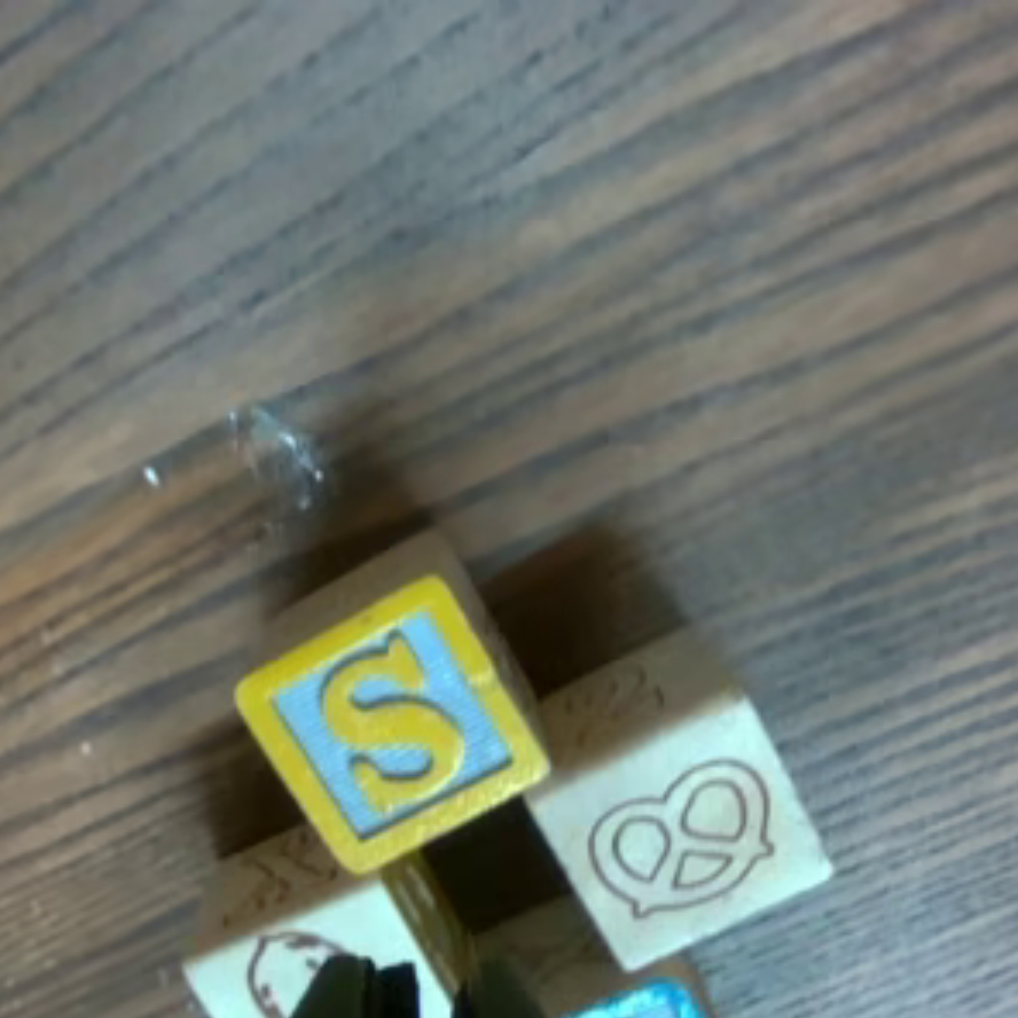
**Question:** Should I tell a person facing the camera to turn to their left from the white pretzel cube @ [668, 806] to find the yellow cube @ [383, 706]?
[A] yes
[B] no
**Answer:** B

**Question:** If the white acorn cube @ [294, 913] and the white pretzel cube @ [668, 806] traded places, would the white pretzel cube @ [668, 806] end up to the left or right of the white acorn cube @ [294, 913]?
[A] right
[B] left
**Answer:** B

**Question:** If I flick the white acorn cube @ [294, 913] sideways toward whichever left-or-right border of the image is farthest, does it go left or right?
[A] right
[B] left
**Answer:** A

